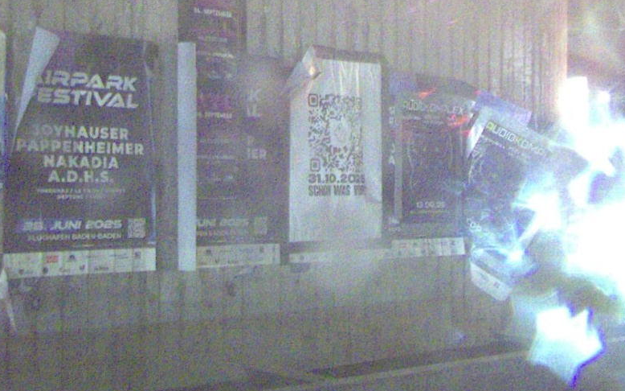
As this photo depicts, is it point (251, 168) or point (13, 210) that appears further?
point (251, 168)

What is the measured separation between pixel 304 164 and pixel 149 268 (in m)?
0.87

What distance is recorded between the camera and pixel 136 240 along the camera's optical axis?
9.42ft

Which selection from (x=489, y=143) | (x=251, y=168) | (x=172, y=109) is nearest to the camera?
(x=172, y=109)

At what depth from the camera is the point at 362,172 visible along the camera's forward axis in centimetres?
370

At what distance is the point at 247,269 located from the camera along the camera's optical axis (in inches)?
129

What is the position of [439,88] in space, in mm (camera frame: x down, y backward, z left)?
(-505, -4015, -599)

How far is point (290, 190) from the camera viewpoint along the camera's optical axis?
11.2ft

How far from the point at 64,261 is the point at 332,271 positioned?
4.27 ft

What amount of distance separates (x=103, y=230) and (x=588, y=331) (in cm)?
584

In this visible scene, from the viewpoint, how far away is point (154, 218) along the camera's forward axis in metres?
2.97

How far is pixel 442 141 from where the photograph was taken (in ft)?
13.4

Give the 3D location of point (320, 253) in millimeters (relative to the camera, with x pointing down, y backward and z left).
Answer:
(242, -3537, -23)

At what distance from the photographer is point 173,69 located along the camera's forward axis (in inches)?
117

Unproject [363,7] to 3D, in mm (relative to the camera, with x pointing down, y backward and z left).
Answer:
(-826, -3700, -220)

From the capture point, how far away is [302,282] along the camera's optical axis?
11.3 ft

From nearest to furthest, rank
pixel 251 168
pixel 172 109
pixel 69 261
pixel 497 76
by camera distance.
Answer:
pixel 69 261 → pixel 172 109 → pixel 251 168 → pixel 497 76

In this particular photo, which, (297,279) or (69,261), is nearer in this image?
(69,261)

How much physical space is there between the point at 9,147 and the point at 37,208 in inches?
8.8

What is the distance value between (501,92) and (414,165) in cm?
76

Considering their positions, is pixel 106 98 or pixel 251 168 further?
pixel 251 168

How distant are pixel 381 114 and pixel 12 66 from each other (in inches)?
71.5

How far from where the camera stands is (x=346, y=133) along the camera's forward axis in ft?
11.8
